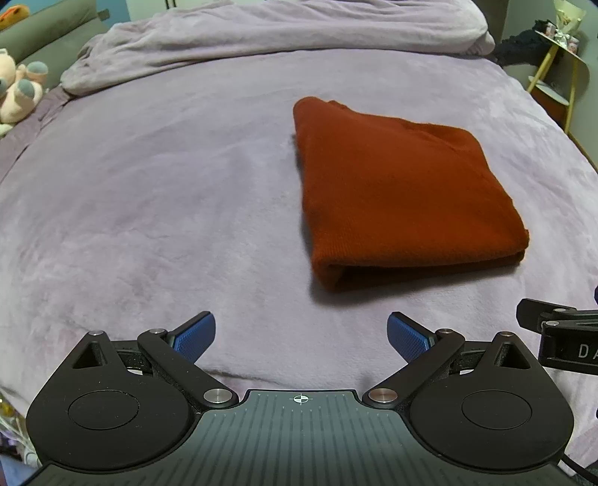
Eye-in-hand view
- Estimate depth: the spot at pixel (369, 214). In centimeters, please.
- 20.5 cm.
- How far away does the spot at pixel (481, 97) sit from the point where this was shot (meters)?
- 0.455 m.
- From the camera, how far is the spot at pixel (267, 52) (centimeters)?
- 61.1 cm.
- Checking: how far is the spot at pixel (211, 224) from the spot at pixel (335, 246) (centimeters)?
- 14.3 cm.
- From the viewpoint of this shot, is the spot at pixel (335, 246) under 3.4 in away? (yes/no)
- No.
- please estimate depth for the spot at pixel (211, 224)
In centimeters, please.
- 27.8 cm.
